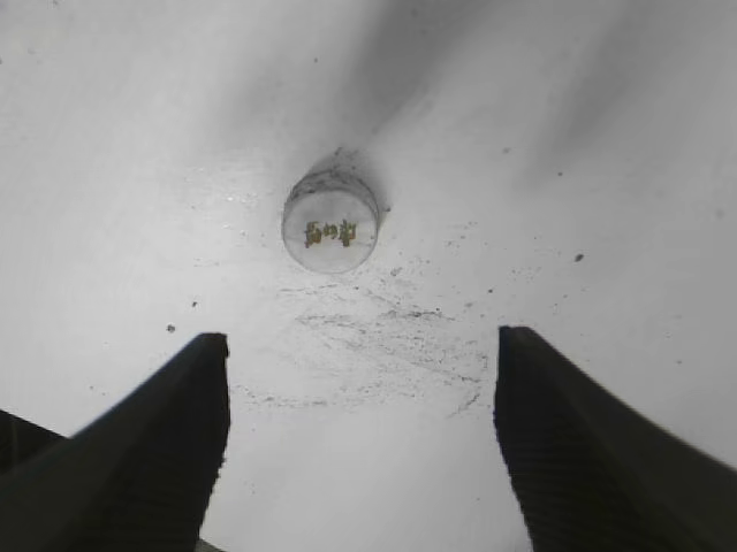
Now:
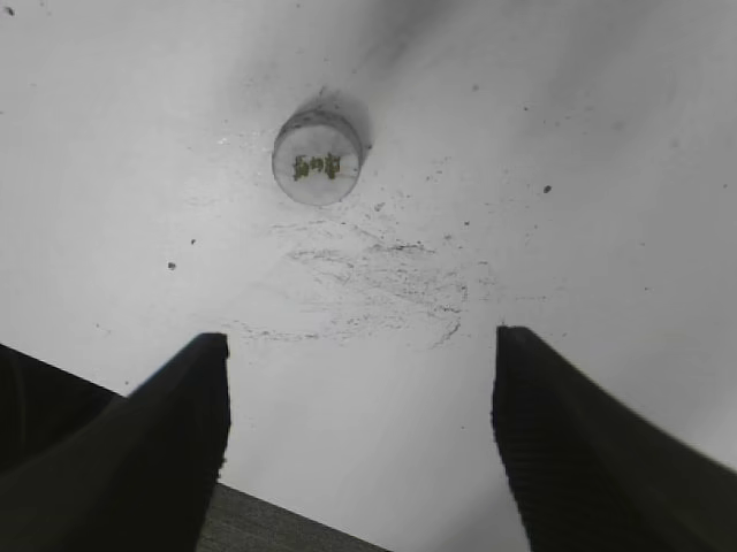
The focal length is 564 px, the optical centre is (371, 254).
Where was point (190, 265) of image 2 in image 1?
[191, 327]
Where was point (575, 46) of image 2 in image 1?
[616, 109]
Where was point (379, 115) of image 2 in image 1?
[399, 177]
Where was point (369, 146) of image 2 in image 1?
[387, 209]
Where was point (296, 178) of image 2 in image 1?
[308, 245]
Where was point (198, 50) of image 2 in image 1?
[204, 106]
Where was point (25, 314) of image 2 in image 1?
[12, 375]
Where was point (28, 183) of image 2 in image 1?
[16, 241]
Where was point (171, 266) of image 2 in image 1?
[170, 328]
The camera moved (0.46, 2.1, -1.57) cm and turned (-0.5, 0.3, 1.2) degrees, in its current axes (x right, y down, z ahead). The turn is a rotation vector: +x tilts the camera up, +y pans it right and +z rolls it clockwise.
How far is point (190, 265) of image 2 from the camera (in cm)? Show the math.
In image 1: (191, 327)
Lens distortion: small
Corrected for the turn = (191, 327) rotated by (0.5, -0.3, -1.2) degrees = (189, 326)
Parallax in y = 326 − 265 = 61 px
Pixels from centre = 326 − 254 = 72 px
Depth = (focal length × move down − pixels from centre × move ahead) / parallax = (564 × 2.1 − 72 × (-1.57)) / 61 = (1184.4 − (-113.04)) / 61 = 1297.44 / 61 = 21.3 cm
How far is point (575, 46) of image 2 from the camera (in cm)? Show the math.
In image 1: (616, 109)
Lens distortion: small
Corrected for the turn = (616, 109) rotated by (0.5, -0.3, -1.2) degrees = (610, 99)
Parallax in y = 99 − 46 = 53 px
Pixels from centre = 99 − 254 = -155 px
Depth = (focal length × move down − pixels from centre × move ahead) / parallax = (564 × 2.1 − (-155) × (-1.57)) / 53 = (1184.4 − 243.35) / 53 = 941.05 / 53 = 17.8 cm
